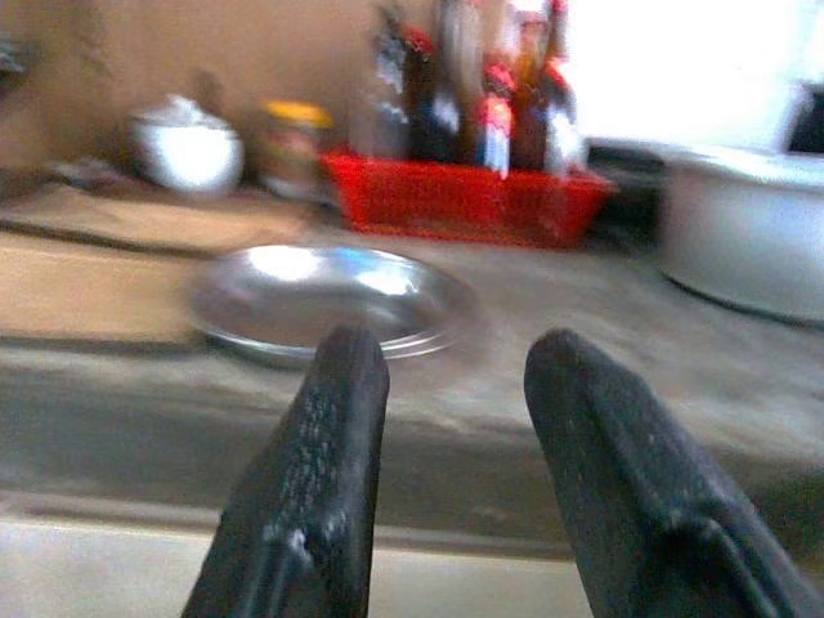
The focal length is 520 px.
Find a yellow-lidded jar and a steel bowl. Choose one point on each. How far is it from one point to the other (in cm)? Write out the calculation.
Yellow-lidded jar: at (296, 128), depth ≈ 65.4 cm
Steel bowl: at (267, 301), depth ≈ 36.4 cm
Difference across the image ≈ 22.3 cm
Depth difference = 65.4 - 36.4 = 29.0 cm
Distance = √(difference across the image² + depth difference²) = √(22.3² + 29.0²) = 36.6 cm
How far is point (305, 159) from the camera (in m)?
0.670
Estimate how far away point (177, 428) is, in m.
0.269
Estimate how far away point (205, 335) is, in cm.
30.8
